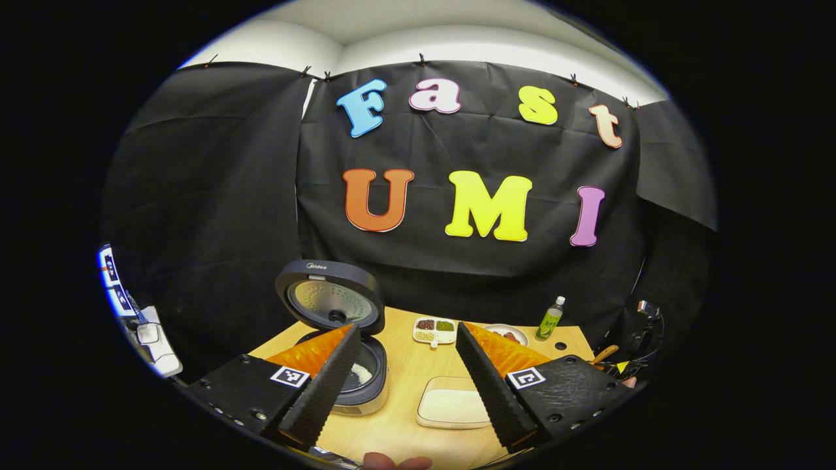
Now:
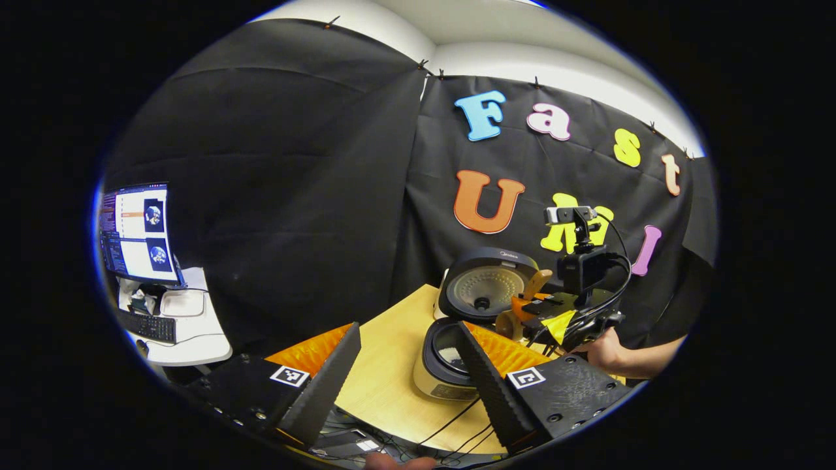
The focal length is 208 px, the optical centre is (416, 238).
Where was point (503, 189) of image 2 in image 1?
[390, 181]
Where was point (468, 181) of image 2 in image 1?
[354, 181]
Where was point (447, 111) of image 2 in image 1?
[330, 113]
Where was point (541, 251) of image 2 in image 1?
[448, 240]
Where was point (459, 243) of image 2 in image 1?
[357, 246]
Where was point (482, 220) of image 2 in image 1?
[376, 218]
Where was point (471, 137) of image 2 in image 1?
[354, 133]
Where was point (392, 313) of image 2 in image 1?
[296, 328]
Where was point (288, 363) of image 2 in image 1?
on the gripper
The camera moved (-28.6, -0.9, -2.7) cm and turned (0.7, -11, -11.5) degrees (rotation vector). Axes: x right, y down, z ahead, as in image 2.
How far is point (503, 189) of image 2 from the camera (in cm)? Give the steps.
Match in image 1: (390, 181)
Lens distortion: too large to triangulate
Depth by eye ≈ 86.2 cm
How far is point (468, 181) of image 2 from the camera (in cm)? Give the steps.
Match in image 1: (354, 181)
Lens distortion: too large to triangulate
Depth by eye ≈ 92.4 cm
